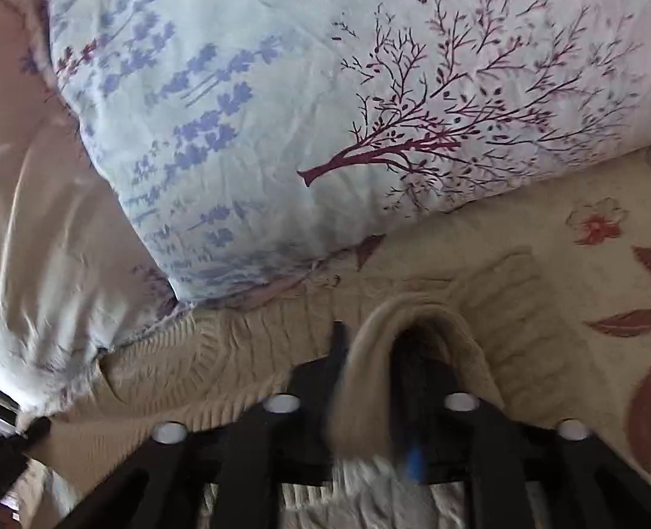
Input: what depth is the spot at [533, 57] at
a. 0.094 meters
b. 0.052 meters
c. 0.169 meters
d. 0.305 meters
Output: a. 0.094 meters
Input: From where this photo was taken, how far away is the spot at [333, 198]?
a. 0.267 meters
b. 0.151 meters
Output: b. 0.151 meters
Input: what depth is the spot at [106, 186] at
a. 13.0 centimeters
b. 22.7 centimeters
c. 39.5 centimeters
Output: b. 22.7 centimeters
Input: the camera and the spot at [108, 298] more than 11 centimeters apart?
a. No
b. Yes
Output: b. Yes
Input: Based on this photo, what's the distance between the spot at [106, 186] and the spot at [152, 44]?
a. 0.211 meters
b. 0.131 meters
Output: b. 0.131 meters
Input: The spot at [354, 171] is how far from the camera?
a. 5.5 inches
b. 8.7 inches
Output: a. 5.5 inches
